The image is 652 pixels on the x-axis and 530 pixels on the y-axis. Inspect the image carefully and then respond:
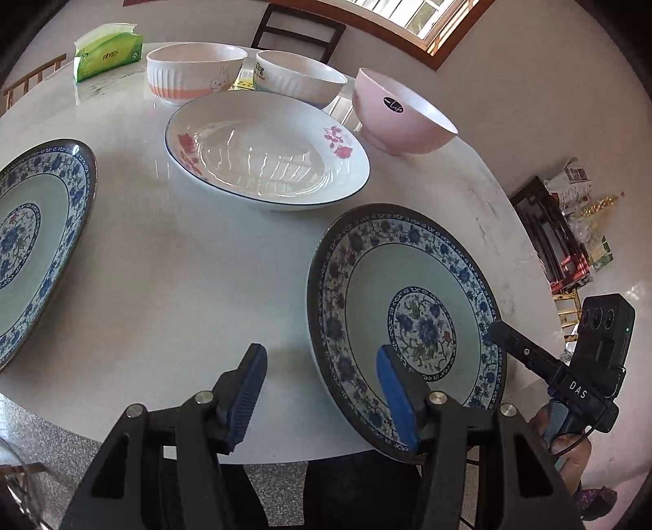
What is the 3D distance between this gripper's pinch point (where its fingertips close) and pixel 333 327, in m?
0.01

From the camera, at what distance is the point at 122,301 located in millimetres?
104

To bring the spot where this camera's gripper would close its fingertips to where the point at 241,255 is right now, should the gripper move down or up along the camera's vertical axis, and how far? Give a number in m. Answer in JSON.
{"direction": "up", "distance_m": 0.051}

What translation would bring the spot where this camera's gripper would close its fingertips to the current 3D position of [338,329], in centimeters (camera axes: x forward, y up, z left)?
(0.9, 0.8, -1.0)

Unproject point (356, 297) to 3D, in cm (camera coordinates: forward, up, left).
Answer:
(15.9, -1.0, -2.2)

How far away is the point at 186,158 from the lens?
0.478 ft

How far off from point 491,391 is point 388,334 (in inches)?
4.34

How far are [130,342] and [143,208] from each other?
89 mm

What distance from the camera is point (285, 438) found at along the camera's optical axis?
0.11 m

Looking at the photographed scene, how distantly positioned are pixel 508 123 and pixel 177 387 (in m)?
1.94

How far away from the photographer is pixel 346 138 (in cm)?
21.6

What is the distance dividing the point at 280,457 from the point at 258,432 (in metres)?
0.02

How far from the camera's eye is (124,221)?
0.398ft

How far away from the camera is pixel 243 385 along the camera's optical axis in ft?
0.27

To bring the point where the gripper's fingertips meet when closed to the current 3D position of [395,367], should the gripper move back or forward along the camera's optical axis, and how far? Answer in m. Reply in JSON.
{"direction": "back", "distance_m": 0.036}

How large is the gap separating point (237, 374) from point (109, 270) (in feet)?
0.33

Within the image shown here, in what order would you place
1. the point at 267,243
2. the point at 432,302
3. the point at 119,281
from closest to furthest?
the point at 119,281 → the point at 267,243 → the point at 432,302

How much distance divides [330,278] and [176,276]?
0.295ft

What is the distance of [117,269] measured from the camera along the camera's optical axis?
10.9 centimetres

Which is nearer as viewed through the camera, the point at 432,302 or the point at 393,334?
the point at 393,334

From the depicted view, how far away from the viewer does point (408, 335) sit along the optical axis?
0.17 meters

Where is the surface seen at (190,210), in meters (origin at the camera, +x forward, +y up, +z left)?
(0.146, 0.047, 0.087)

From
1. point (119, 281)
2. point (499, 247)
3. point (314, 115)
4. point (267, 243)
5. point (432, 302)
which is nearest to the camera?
point (119, 281)

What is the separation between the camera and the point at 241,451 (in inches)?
3.91

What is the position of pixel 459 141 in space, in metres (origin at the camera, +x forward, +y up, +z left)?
(0.586, 0.424, -0.417)

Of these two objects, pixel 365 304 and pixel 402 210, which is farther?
pixel 402 210

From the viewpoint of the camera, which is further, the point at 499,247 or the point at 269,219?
the point at 499,247
